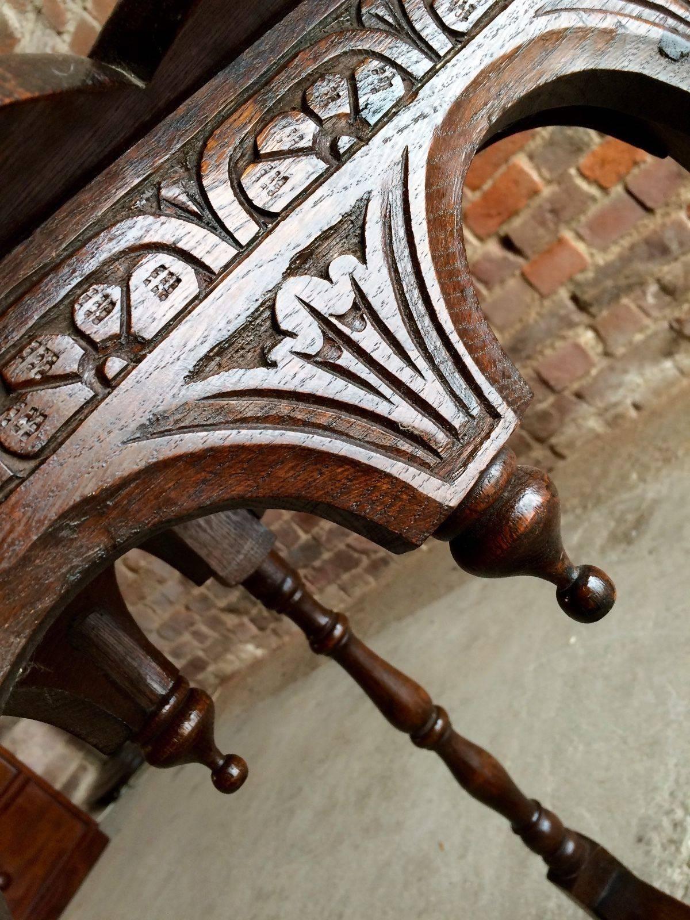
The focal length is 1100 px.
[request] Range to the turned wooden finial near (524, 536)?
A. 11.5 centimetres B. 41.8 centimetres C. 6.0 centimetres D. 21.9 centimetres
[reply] B.
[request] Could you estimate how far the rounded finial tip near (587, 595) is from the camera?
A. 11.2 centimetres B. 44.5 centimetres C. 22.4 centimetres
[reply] B.
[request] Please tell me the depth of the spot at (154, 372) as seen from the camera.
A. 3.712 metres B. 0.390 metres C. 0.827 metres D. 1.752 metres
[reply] B.
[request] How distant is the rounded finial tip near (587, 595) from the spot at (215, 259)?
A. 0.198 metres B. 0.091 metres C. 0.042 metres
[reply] A.
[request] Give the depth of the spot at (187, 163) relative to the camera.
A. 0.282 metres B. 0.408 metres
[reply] B.
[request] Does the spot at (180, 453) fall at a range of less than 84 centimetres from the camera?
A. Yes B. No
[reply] A.
